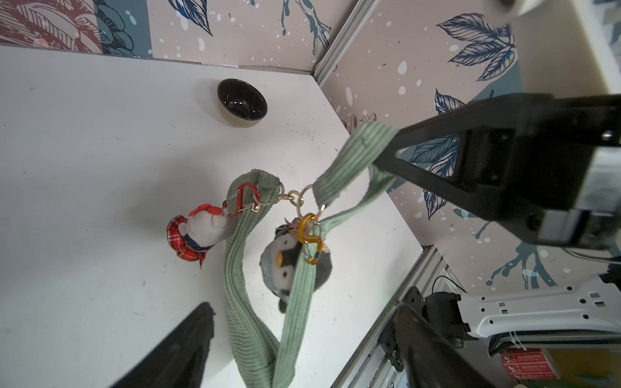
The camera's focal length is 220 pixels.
how far away is the red carabiner at 243,198 from the camera in this shot
Give it in cm. 22.5 centimeters
Find the left/right offset of the red carabiner at 243,198 relative to the tips of the gripper. Give it in cm. left 6.5 centimeters
